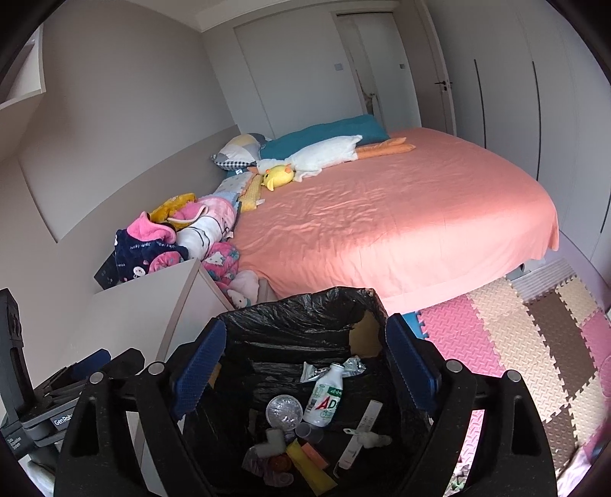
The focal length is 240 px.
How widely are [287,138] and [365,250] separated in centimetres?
140.1

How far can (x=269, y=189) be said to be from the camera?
4.757 ft

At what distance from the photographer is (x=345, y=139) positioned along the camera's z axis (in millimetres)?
1421

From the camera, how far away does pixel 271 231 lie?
1.018 meters

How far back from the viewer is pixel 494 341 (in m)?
0.723

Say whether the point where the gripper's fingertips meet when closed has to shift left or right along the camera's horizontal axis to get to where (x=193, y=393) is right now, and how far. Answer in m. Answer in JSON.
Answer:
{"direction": "left", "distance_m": 0.047}

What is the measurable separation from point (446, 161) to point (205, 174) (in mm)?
1584

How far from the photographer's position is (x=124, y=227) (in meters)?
0.729

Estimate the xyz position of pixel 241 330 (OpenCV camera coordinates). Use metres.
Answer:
(-0.127, 0.143, 0.437)

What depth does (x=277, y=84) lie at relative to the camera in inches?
86.29

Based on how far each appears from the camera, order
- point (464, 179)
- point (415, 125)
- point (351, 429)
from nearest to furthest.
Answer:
point (351, 429) → point (464, 179) → point (415, 125)

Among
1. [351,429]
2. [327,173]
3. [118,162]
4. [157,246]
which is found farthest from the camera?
[327,173]

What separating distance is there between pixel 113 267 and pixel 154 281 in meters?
0.408

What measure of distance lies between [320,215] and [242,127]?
216.3cm

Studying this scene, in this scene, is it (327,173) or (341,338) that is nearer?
(341,338)

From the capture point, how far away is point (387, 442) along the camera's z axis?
0.980 ft

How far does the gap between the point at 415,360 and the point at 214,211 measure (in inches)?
40.37

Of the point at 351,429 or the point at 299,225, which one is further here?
the point at 299,225

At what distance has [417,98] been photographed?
2.314 meters

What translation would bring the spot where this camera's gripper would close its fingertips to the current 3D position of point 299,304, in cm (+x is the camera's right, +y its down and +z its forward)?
(-1.2, 4.7, 28.1)

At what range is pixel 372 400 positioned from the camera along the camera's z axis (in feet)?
1.217

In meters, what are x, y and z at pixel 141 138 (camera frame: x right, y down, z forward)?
(-0.834, -0.600, 0.859)

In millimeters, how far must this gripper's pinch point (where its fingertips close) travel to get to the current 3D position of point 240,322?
336

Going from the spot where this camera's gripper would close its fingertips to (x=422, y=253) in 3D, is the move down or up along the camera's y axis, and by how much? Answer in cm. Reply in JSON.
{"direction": "up", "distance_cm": 5.2}

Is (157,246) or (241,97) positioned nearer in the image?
(157,246)

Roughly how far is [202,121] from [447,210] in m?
1.866

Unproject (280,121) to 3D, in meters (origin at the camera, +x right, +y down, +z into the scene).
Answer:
(-0.310, -1.633, 2.474)
